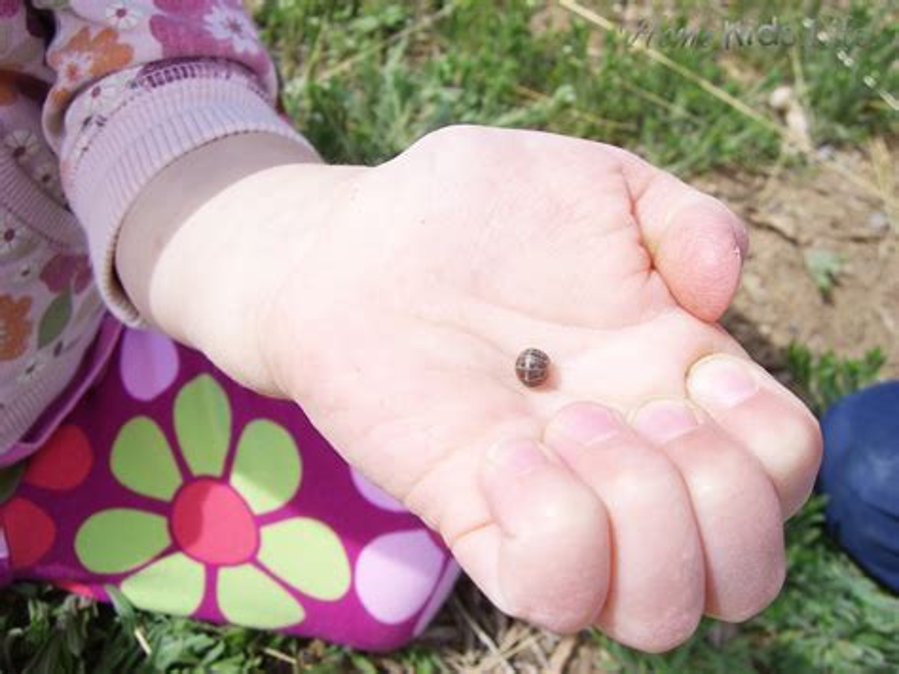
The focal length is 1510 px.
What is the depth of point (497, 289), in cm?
32.6
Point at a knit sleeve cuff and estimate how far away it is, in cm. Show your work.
Pixel: (148, 154)
Endpoints: (86, 230), (230, 78)
Apparent size = sqrt((230 - 86)^2 + (230 - 78)^2) = 209 px
Physical size ≈ 5.2 cm
Depth = focal length * physical size / apparent size = 1510 * 5.2 / 209 = 37.6 cm
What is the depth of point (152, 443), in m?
0.46
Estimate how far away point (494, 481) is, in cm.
29.0
